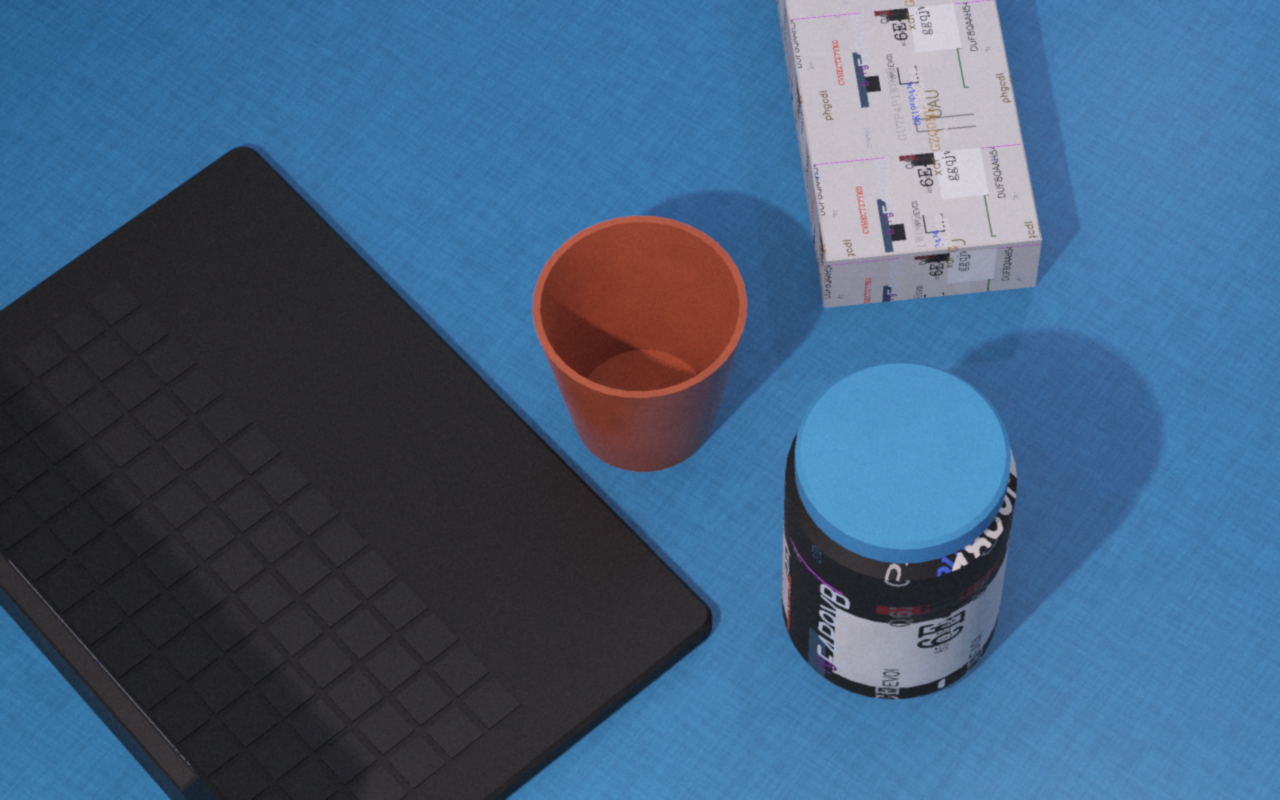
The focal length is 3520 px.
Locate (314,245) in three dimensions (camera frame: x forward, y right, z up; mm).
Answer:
(1487, -138, 65)

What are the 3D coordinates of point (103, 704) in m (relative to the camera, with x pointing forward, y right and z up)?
(1.177, -0.179, -0.102)

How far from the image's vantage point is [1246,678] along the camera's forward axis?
1389 mm

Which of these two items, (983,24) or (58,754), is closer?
(58,754)

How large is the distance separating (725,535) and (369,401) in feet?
0.516

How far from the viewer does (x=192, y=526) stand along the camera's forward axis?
4.655 ft

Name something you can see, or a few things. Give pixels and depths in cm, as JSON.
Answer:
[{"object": "jar", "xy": [896, 529], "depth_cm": 128.2}, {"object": "laptop", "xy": [303, 521], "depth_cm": 141.9}]

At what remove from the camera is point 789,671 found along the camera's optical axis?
1395 millimetres

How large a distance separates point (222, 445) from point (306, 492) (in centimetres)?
4.2

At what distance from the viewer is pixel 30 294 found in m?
1.478

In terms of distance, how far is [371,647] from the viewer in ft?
4.559

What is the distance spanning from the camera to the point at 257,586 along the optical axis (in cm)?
140.4

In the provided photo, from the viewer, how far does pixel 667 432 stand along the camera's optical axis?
4.606 feet

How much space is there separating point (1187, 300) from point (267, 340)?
38.6 centimetres

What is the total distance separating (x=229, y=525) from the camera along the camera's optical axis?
142.0 cm

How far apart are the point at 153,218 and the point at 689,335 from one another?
0.779ft

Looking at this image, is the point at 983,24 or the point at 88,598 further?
the point at 983,24
